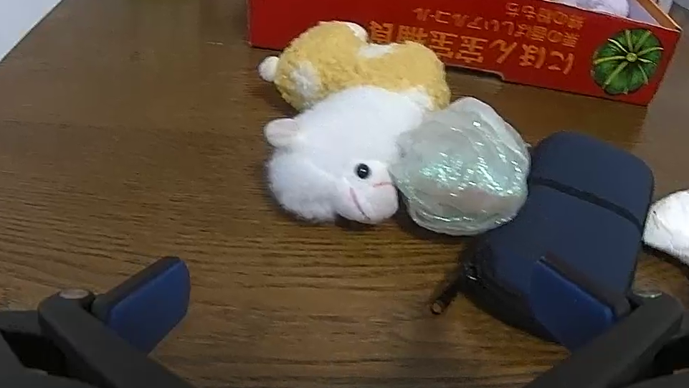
Measured across, the iridescent crinkly plastic-wrapped ball comes to 5.7 cm.
Seen from the camera, the white-and-yellow plush hamster toy lies at a depth of 25.6 cm.
